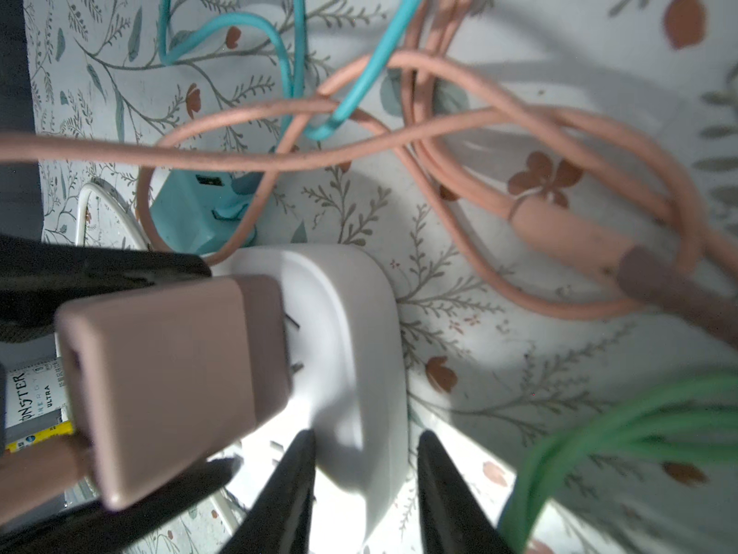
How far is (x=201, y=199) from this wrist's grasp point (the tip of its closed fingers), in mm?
111

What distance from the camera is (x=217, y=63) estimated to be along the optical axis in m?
0.145

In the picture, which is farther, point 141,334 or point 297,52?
point 297,52

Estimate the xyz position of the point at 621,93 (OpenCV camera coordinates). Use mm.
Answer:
(56, -38, 68)

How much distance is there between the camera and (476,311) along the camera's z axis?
0.093 m

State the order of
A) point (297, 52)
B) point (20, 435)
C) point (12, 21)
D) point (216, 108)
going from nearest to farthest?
point (297, 52) → point (216, 108) → point (12, 21) → point (20, 435)

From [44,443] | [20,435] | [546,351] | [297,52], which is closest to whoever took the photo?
[44,443]

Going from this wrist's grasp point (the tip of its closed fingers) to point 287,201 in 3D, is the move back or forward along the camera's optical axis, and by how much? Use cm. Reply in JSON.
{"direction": "forward", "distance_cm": 3.7}

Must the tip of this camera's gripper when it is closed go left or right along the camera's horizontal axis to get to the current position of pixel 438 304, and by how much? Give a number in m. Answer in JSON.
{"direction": "right", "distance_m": 0.023}

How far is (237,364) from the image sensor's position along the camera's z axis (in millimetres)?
81

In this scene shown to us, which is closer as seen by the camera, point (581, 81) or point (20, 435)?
point (581, 81)

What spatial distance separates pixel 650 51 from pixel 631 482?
0.304 ft

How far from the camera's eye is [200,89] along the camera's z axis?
0.512 ft

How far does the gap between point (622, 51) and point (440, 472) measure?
0.099 meters

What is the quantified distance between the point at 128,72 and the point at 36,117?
0.245 meters

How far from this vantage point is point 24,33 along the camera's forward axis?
0.331 meters

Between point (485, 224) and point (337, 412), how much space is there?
6.6cm

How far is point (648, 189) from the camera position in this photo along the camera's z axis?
0.209ft

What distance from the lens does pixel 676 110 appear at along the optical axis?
6.3 centimetres

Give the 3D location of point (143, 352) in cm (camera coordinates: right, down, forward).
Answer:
(-4.6, 1.4, 6.4)

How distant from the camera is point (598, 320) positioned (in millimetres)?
77

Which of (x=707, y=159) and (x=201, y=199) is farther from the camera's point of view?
(x=201, y=199)

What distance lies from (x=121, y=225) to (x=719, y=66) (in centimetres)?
31.6

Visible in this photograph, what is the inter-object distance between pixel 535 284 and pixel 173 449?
0.312ft

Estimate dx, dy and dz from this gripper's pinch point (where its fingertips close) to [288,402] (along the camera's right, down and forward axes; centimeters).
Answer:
(-2.4, -1.2, 0.2)

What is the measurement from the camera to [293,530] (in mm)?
63

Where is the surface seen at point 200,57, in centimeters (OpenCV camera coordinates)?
(-8.3, -10.2, 15.2)
